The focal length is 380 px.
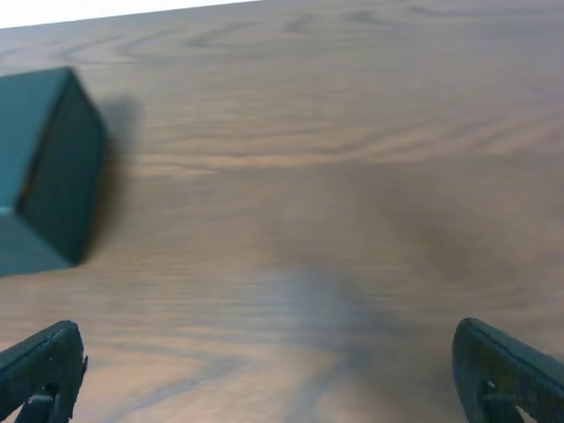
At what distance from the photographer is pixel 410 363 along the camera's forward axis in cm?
26.2

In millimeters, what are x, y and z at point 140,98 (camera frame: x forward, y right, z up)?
(452, -172, 137)

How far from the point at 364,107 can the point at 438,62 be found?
0.119 meters

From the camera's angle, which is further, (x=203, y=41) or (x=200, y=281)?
(x=203, y=41)

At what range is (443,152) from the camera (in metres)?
0.372

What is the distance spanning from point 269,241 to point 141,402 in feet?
0.499

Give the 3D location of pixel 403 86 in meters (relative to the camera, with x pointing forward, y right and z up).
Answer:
(0.432, 0.135, 0.140)

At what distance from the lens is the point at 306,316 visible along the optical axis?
0.285 meters

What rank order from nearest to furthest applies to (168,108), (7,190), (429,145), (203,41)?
(7,190), (429,145), (168,108), (203,41)

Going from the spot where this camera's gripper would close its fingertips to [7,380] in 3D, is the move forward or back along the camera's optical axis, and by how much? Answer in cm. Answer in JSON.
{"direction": "back", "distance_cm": 2.8}

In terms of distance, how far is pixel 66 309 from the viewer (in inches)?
11.70

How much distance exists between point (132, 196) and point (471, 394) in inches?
13.27

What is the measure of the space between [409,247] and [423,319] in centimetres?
5.9

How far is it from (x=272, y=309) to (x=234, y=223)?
87 millimetres

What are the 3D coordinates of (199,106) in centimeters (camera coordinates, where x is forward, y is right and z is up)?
(43.4, -9.6, 12.1)

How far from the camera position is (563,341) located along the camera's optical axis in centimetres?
26.7

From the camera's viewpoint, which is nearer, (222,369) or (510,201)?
(222,369)

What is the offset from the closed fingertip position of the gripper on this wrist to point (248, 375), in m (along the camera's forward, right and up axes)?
(0.168, -0.018, -0.079)

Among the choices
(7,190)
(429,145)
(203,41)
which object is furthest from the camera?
(203,41)

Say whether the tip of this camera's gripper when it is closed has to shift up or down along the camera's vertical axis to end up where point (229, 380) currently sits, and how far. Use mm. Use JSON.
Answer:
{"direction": "down", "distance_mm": 82}

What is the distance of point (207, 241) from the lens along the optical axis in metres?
0.328

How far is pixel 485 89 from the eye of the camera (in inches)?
16.55

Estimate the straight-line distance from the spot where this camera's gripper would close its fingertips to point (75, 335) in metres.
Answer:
0.046

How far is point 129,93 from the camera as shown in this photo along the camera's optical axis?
45.8 centimetres

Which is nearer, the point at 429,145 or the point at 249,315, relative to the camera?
the point at 249,315

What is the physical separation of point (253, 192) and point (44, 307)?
0.201 meters

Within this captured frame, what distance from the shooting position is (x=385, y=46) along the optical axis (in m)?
0.480
